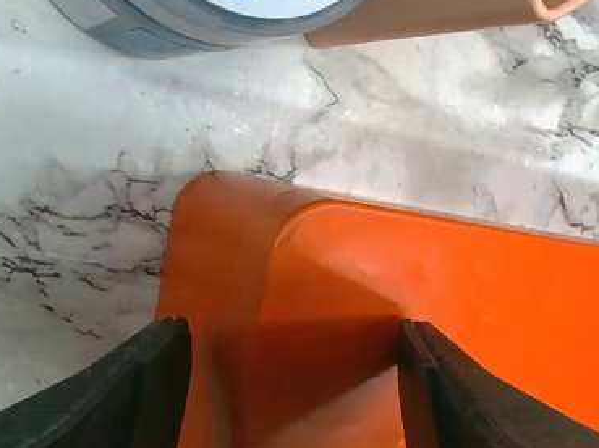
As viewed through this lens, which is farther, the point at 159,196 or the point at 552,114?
the point at 552,114

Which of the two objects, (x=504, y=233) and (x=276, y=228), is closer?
(x=276, y=228)

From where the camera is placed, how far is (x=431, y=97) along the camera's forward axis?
0.225m

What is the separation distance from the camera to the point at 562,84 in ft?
0.841

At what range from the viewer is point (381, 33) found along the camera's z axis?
170 millimetres

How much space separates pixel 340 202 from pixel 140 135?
71mm

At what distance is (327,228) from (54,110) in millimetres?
83

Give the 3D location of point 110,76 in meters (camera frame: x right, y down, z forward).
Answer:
(-0.050, -0.039, 0.173)

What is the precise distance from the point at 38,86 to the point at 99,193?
31mm

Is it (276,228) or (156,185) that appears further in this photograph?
(156,185)

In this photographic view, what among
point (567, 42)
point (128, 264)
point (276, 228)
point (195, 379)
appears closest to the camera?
point (276, 228)

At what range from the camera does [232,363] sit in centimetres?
13.6

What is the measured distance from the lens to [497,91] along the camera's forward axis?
0.240 m

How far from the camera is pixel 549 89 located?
0.831 ft

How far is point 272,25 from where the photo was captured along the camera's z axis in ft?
0.391

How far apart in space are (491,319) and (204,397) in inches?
2.91

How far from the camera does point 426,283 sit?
0.149 meters

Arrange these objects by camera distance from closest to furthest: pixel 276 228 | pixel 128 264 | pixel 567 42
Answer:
pixel 276 228
pixel 128 264
pixel 567 42

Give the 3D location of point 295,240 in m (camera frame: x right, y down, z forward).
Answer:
(-0.001, 0.003, 0.131)

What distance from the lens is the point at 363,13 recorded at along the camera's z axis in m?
0.170

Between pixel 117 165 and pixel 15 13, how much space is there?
1.75 inches

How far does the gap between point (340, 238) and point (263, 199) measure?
2.2cm

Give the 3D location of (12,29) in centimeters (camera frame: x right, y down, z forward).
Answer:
(-7.1, -4.8, 16.0)
